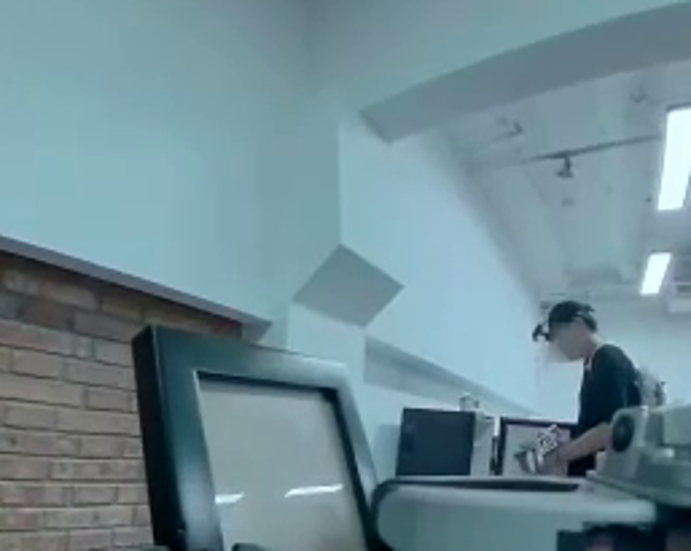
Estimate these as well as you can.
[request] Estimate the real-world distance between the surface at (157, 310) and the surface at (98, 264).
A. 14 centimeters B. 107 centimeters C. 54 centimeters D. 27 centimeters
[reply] D. 27 centimeters
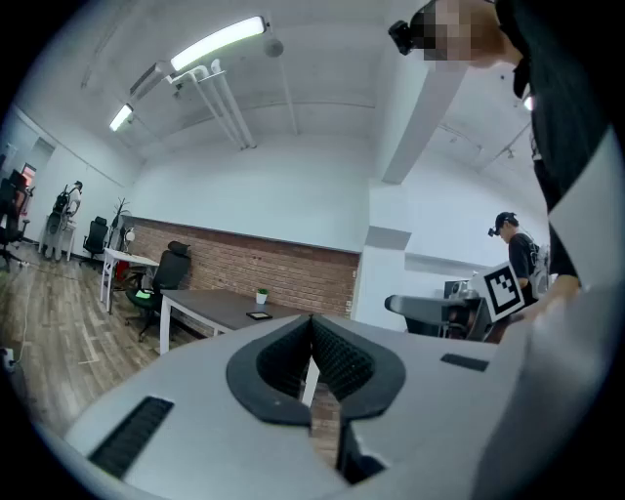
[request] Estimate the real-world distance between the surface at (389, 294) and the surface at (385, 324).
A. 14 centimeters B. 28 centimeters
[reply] B. 28 centimeters
